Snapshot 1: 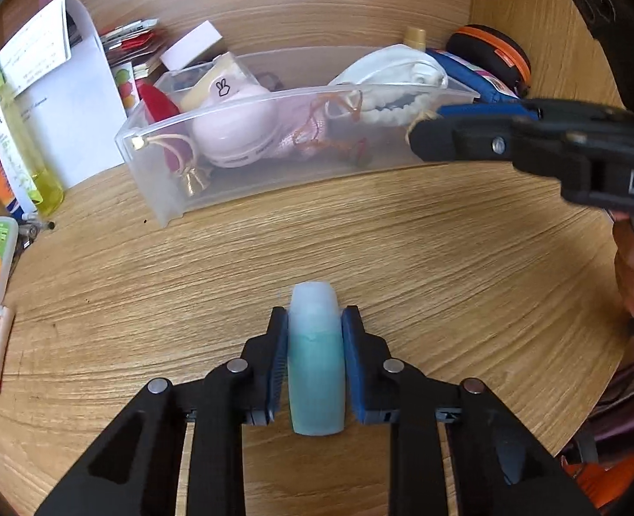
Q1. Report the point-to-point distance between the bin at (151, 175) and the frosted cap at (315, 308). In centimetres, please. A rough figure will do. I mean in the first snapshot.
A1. 12cm

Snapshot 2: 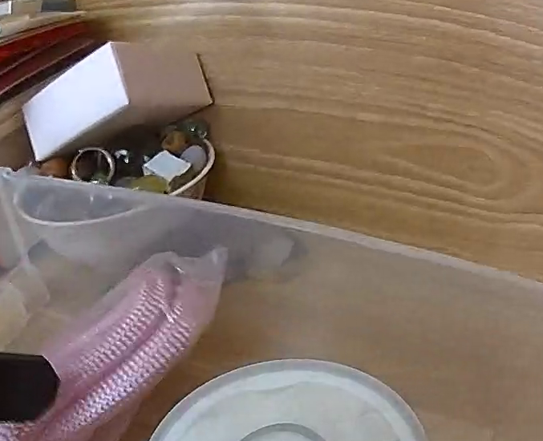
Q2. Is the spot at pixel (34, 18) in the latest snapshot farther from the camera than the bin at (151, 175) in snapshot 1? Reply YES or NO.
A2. YES

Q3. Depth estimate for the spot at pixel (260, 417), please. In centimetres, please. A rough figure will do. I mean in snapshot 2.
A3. 10cm

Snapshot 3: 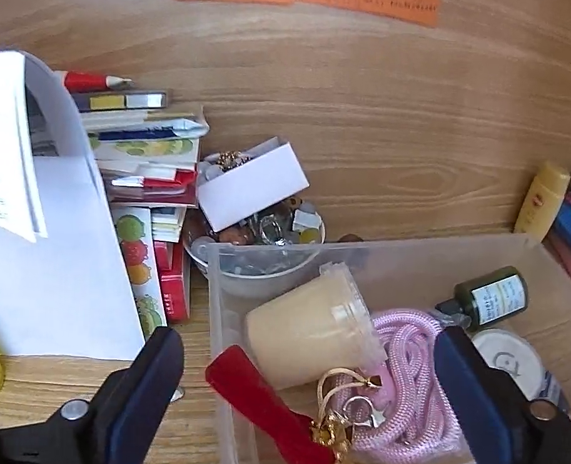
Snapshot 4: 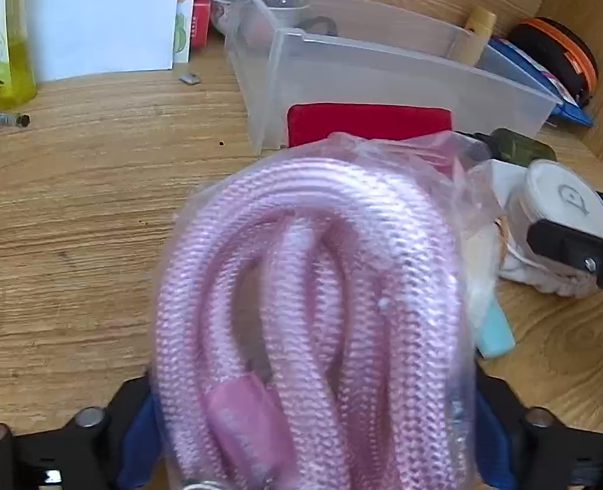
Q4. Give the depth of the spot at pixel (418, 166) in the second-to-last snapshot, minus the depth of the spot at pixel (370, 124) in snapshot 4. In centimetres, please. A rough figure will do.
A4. 18cm

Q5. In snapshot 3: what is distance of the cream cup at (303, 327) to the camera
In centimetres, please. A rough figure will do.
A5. 20cm

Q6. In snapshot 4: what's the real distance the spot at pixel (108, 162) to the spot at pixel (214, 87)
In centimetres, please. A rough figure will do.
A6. 11cm

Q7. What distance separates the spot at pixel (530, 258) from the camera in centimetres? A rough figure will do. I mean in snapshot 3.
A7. 27cm

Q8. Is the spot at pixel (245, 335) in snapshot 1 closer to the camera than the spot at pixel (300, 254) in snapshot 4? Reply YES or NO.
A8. NO

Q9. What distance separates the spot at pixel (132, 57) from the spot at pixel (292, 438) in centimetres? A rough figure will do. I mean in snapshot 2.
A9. 18cm

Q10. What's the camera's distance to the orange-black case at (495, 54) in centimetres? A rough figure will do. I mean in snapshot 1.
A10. 22cm

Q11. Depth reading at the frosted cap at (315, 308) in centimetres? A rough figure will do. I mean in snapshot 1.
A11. 11cm

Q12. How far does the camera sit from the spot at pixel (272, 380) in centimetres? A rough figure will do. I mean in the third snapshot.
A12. 21cm

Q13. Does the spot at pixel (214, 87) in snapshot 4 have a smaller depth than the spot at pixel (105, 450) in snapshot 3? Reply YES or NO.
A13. NO

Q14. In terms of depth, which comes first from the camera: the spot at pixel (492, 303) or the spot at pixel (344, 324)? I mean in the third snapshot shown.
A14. the spot at pixel (344, 324)

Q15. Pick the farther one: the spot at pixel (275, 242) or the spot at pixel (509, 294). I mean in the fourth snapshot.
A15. the spot at pixel (509, 294)

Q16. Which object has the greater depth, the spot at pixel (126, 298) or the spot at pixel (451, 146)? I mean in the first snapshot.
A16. the spot at pixel (126, 298)

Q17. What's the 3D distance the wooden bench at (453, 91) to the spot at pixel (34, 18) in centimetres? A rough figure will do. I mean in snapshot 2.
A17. 21cm

